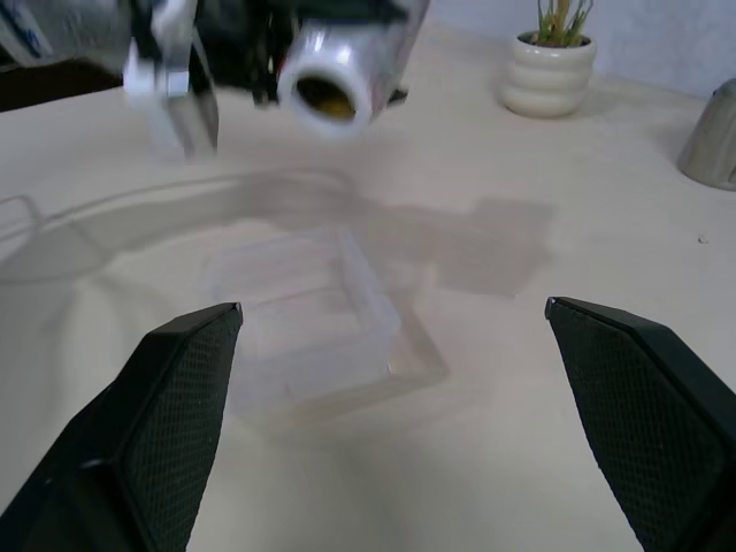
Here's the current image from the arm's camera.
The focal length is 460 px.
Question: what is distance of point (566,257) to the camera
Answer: 34 cm

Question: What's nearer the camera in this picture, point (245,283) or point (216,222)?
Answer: point (245,283)

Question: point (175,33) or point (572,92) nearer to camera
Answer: point (175,33)

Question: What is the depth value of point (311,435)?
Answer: 24 cm

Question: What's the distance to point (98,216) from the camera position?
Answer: 40 cm

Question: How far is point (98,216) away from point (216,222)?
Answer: 11 cm

